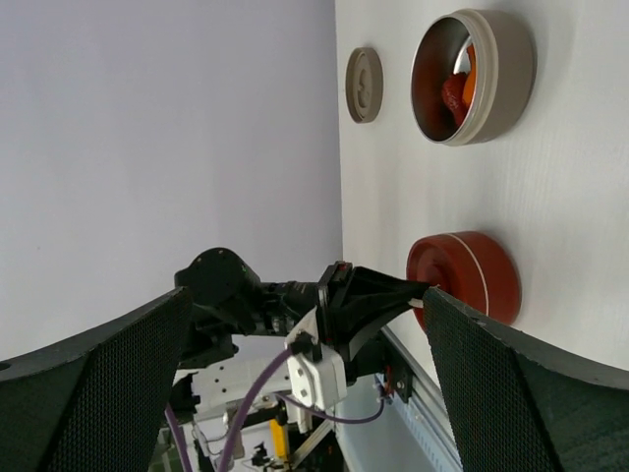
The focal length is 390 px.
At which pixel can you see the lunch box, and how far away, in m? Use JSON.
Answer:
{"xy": [477, 74], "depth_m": 0.302}

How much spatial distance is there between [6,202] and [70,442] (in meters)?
0.862

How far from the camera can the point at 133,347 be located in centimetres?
10.0

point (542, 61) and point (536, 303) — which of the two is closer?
point (542, 61)

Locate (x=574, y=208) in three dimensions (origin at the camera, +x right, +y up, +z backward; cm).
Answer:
(20.0, 2.3, -29.3)

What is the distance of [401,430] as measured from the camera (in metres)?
0.678

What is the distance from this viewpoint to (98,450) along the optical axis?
8.4cm

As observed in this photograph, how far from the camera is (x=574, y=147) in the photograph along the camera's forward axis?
0.286m

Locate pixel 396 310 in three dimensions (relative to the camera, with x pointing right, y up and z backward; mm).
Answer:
(82, -71, -384)

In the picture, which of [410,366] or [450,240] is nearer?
[450,240]

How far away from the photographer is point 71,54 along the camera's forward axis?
0.684 meters

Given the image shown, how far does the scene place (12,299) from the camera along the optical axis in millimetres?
794

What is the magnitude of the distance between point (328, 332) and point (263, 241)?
1.897 feet

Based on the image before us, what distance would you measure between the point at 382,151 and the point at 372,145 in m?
0.040

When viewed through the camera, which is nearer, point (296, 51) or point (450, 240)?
point (450, 240)

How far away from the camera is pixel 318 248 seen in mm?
933

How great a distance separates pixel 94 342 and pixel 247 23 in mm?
791

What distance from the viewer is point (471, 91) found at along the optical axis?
0.332m
